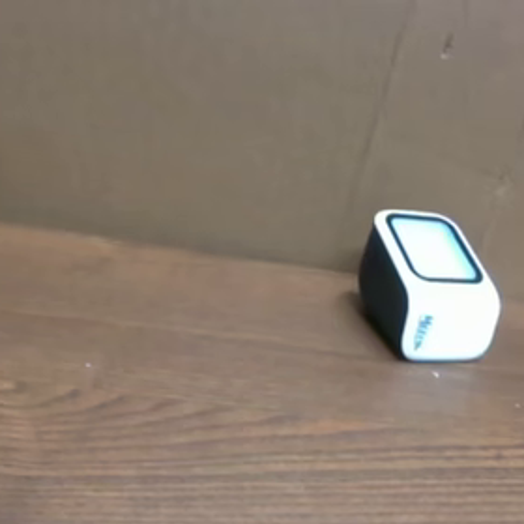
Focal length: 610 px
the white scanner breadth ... 11.7 cm
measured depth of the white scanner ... 48.8 cm
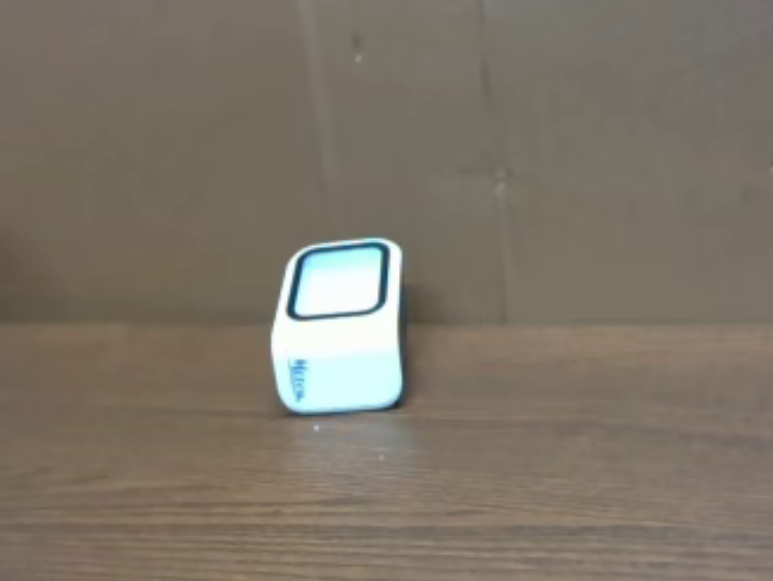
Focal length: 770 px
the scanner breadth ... 9.4 cm
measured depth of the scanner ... 53.0 cm
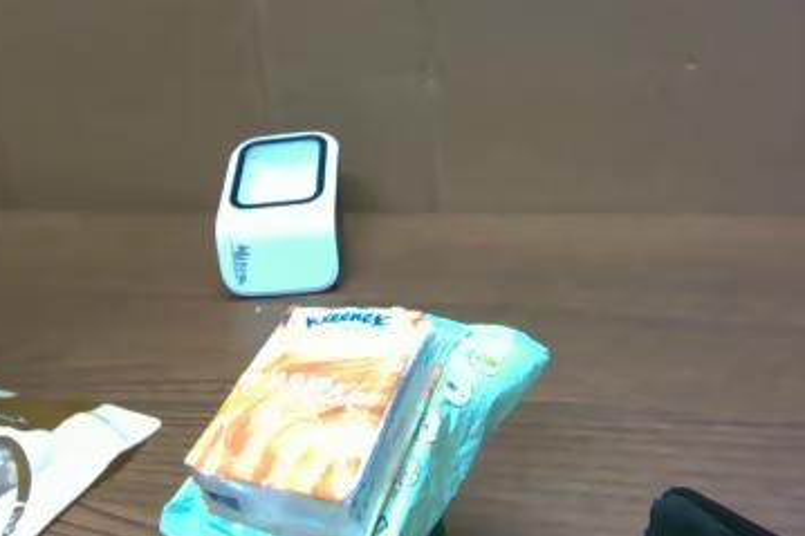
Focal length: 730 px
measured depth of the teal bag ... 23.8 cm
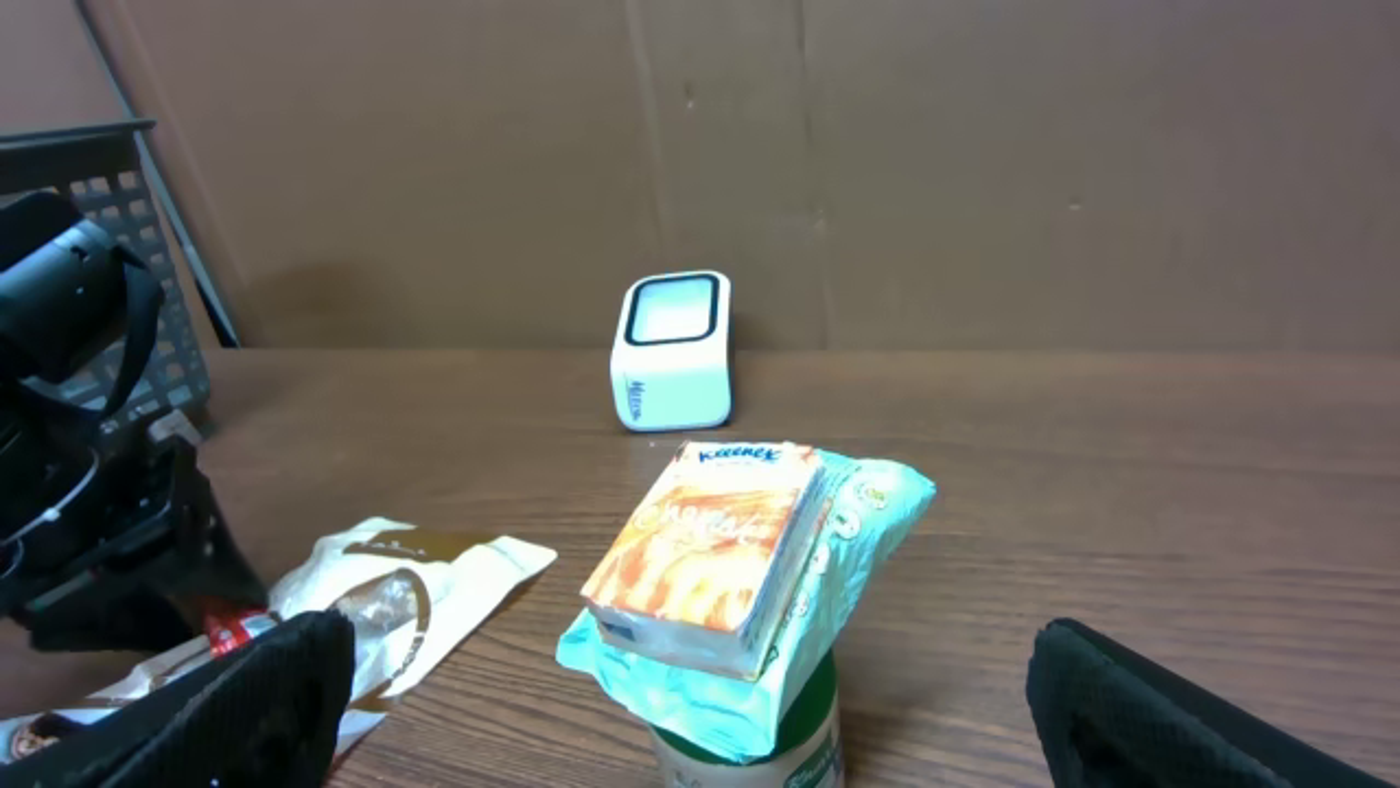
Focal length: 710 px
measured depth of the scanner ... 53.1 cm
